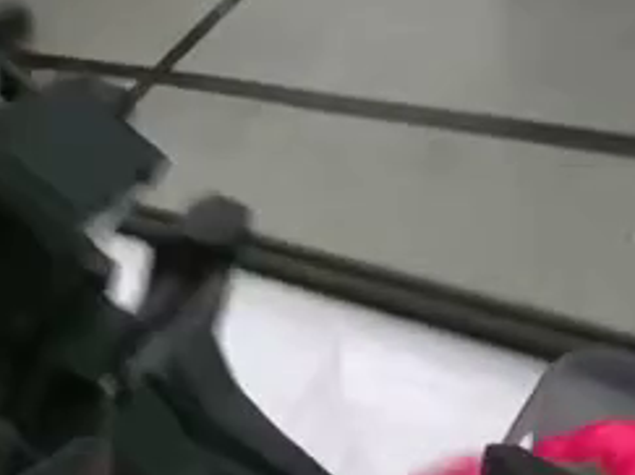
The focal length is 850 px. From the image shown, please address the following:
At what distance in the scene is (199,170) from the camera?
6.907ft

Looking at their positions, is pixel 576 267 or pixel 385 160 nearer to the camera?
pixel 576 267

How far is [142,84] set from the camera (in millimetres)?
2454

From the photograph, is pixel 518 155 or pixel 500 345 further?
pixel 518 155

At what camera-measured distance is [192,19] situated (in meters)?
2.63

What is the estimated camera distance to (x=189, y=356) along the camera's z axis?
0.721 ft

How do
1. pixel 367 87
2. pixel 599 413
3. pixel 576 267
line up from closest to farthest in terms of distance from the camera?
pixel 599 413
pixel 576 267
pixel 367 87

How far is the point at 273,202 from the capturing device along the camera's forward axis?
1.95 metres

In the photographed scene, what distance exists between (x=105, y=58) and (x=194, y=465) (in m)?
2.54

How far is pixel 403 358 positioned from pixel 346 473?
78mm

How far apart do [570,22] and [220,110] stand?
0.89m

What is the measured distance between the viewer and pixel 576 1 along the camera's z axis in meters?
2.25

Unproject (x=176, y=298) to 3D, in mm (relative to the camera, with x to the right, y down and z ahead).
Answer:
(-41, 18, 243)

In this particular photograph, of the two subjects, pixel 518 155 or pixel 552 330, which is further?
pixel 518 155

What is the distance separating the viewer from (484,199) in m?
1.80

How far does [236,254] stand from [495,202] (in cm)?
157.1

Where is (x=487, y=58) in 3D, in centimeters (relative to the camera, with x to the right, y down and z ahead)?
(40.1, -42.6, 216.0)

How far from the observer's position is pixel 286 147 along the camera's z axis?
82.13 inches

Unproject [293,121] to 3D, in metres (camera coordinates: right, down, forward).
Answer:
(-0.065, -0.285, 2.157)

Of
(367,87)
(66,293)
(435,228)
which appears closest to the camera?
(66,293)

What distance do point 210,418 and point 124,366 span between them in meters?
0.03

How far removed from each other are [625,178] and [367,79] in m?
0.72

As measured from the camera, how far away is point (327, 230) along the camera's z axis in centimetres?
184.2
